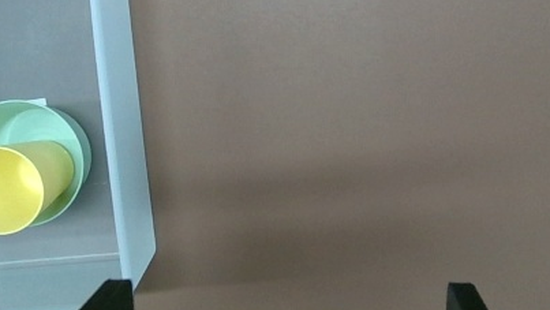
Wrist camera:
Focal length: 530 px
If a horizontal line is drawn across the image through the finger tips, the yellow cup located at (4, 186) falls above it.
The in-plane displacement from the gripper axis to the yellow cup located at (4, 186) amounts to 27 cm left and 5 cm down.
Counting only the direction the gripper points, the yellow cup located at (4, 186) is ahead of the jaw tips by 29 cm.
